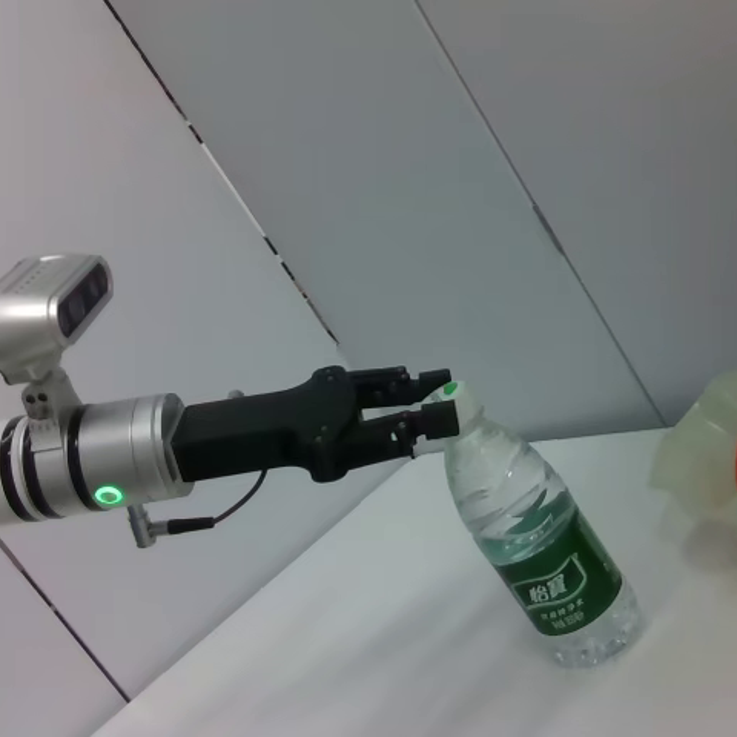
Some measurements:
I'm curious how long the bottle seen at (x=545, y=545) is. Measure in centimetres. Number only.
18.2
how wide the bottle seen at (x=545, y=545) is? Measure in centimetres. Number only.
5.8
